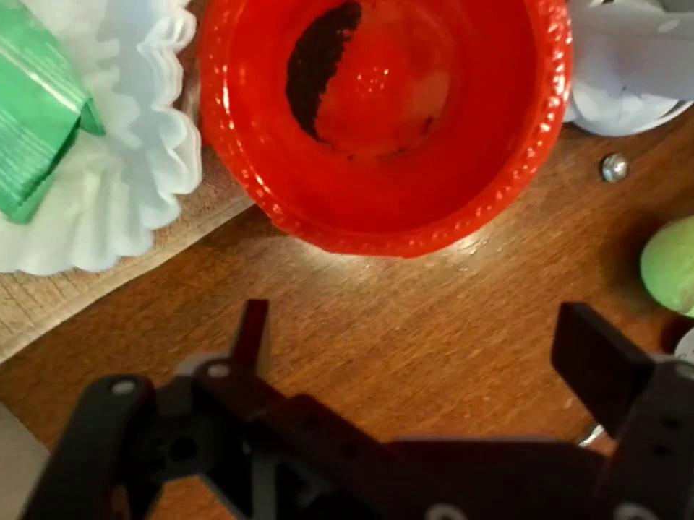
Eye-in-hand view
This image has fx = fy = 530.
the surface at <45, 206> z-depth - 23.5 cm
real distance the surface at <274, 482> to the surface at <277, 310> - 20.9 cm
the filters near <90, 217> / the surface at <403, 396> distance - 21.2 cm
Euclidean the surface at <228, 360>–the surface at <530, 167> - 16.5 cm
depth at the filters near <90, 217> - 24.0 cm
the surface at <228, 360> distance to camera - 11.8 cm
